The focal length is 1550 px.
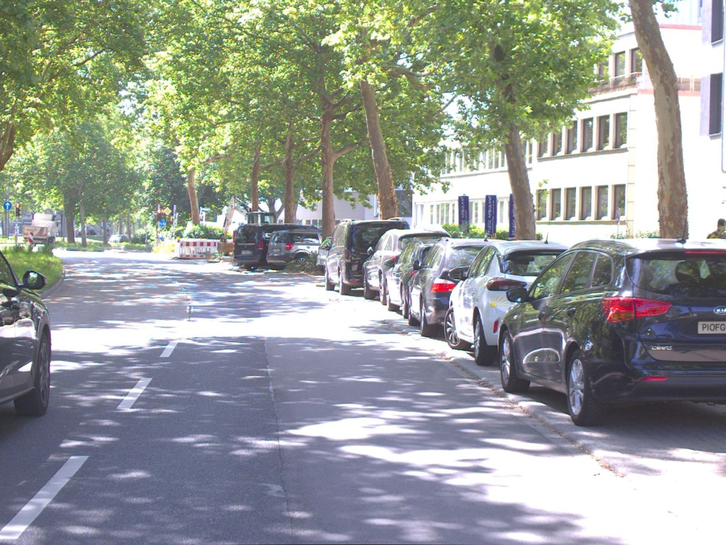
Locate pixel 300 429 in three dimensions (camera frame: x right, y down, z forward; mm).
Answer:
(-481, 1206, 11988)

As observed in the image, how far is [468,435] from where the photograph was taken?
38.1 ft

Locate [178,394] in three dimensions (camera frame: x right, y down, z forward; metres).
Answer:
(-1.75, 1.15, 14.69)

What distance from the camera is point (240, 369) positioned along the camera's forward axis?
1750cm

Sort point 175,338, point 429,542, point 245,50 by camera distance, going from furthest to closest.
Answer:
1. point 245,50
2. point 175,338
3. point 429,542

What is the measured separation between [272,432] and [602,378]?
254 centimetres

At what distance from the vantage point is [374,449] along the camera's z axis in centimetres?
1081

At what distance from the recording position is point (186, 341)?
73.3ft

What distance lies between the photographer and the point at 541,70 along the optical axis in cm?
3198

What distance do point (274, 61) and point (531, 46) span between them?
3188 centimetres

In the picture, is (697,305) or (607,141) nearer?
(697,305)

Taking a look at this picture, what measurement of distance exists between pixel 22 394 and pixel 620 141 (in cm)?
5812

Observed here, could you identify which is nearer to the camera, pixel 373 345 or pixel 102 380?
pixel 102 380

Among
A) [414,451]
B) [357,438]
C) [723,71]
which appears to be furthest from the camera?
[723,71]

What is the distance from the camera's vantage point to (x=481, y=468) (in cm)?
1011

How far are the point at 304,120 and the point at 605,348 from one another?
57874mm

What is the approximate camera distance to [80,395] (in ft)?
47.7

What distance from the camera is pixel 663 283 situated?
456 inches

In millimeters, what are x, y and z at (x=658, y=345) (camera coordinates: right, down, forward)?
(2181, 535, 11535)

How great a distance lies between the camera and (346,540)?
758 cm

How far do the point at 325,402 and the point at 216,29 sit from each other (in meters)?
46.7

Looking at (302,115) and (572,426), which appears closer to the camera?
(572,426)

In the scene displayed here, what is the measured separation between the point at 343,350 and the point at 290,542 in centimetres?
1285
